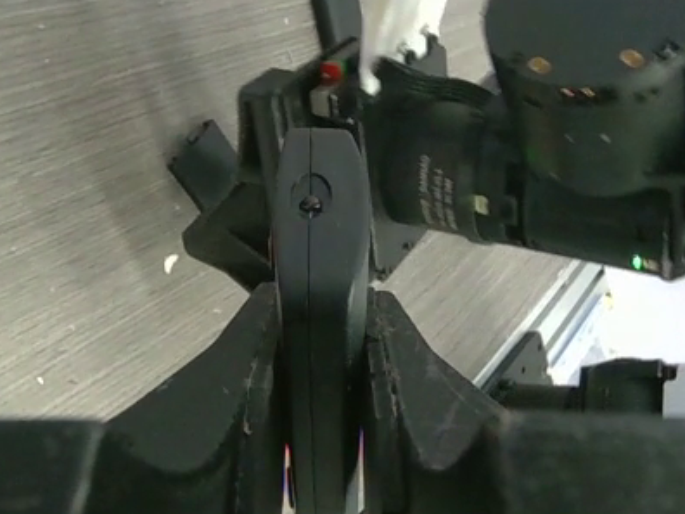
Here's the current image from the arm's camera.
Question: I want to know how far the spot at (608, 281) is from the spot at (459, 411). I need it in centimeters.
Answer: 80.6 cm

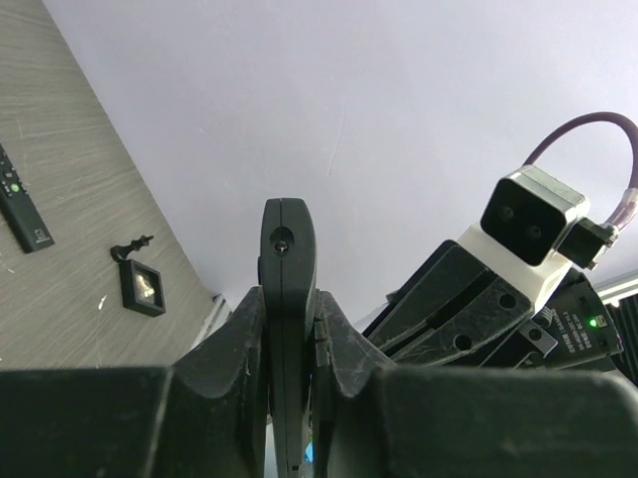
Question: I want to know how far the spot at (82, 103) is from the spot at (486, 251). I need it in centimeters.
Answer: 69.0 cm

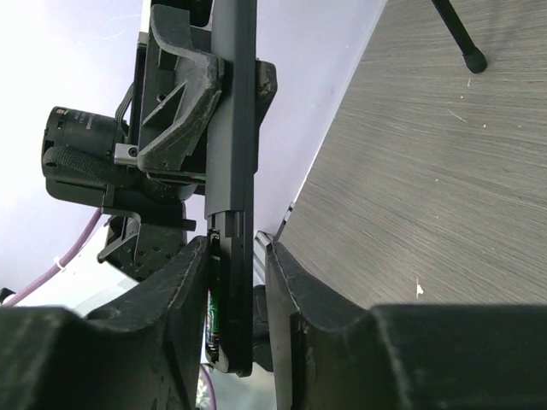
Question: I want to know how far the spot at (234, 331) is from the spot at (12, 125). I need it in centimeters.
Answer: 62.4 cm

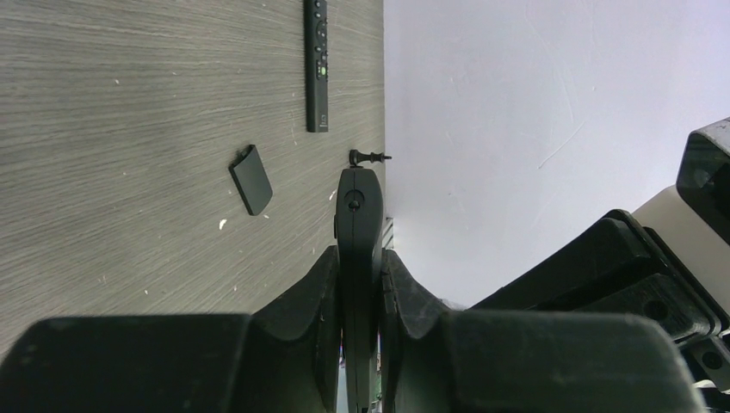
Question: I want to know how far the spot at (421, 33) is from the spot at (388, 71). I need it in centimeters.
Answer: 9.3 cm

